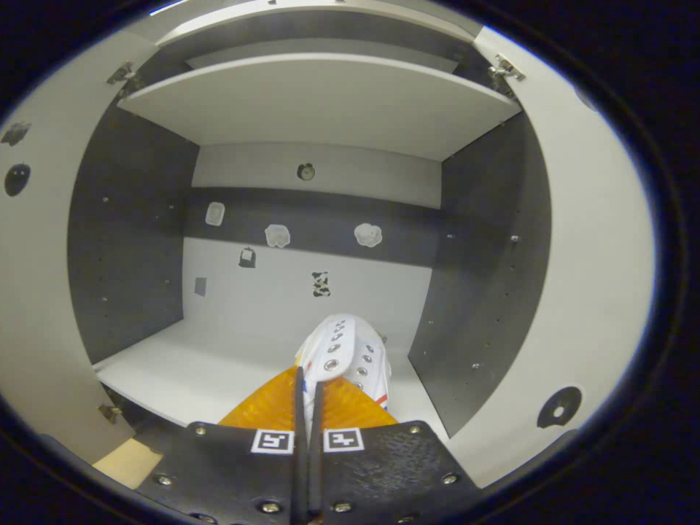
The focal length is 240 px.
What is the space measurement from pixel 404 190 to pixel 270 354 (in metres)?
0.415

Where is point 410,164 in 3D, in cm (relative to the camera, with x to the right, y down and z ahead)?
(12.2, -20.9, 40.0)

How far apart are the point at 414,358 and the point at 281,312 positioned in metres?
0.280

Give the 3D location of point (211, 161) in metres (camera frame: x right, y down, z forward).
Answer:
(-0.267, -0.238, 0.369)

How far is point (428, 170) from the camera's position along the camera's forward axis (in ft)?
1.326

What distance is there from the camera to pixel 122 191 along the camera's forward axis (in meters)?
0.193

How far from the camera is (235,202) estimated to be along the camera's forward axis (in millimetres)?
392

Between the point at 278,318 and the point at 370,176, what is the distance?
35.3 cm

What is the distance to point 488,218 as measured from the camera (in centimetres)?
25.1

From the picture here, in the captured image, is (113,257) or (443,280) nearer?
(113,257)

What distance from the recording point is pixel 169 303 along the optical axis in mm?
362

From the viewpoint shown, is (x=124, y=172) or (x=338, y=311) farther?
(x=338, y=311)

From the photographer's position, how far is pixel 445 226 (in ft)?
1.278

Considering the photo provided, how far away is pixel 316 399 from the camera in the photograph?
3.71 inches

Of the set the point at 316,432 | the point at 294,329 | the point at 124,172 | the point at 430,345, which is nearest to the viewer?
the point at 316,432

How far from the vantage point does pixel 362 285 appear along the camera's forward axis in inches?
16.77

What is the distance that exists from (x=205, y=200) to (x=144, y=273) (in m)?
0.205
